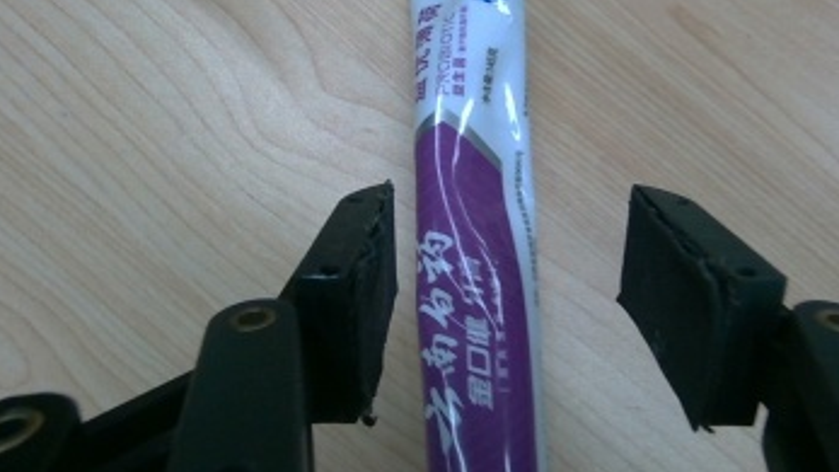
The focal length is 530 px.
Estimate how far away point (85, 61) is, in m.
0.176
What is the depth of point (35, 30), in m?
0.178
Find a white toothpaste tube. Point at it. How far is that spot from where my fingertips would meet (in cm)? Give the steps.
Where the fingertips would meet: pixel (507, 221), depth ≈ 11.2 cm
White toothpaste tube: pixel (475, 187), depth ≈ 14.7 cm
Forward = object depth − fingertip depth = 14.7 − 11.2 = 3.5 cm
Right of the fingertips ≈ -0.6 cm
Down from the fingertips ≈ -0.7 cm
Total distance = √(forward² + right² + down²) = √(3.5² + (-0.6)² + (-0.7)²) = 3.6 cm
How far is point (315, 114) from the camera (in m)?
0.176
